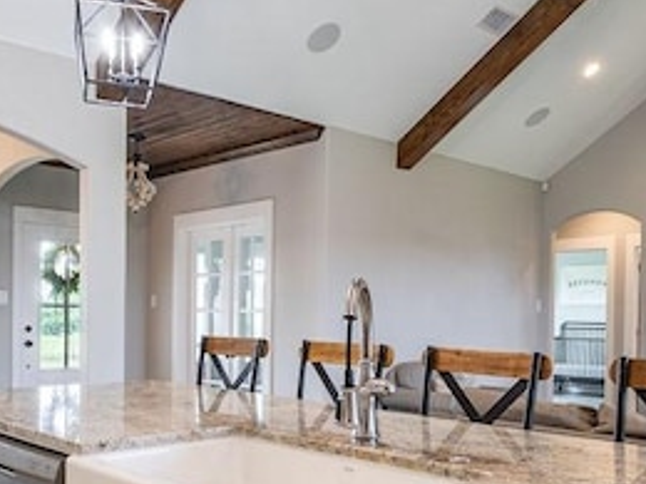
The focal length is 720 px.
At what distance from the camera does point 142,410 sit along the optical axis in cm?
227

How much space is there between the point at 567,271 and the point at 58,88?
18.5 ft

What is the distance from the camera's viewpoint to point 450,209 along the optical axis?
666 centimetres

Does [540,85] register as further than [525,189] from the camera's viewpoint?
No

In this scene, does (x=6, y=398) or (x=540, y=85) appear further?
(x=540, y=85)

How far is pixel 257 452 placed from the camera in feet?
6.42

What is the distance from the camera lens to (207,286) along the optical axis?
655 cm

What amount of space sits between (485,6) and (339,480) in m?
4.21

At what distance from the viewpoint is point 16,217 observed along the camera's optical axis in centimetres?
662

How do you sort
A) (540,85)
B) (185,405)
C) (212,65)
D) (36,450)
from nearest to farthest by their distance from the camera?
1. (36,450)
2. (185,405)
3. (212,65)
4. (540,85)

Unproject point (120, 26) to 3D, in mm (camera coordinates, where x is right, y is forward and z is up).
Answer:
(-720, 2569, 747)

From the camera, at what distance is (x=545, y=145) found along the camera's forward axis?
723cm

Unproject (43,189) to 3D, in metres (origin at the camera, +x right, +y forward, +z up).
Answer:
(-2.74, 6.89, 0.50)

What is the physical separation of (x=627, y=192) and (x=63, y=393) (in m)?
6.18

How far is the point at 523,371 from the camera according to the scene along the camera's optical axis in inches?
89.1

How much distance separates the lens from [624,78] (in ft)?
22.4

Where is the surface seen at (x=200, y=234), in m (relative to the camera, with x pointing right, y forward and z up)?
(-1.16, 6.63, 0.05)

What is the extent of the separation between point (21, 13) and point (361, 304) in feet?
9.38

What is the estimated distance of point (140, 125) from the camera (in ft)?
18.4

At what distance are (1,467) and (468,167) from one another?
5633mm

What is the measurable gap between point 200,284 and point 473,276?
254 centimetres

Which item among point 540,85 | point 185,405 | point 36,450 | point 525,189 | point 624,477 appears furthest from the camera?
point 525,189
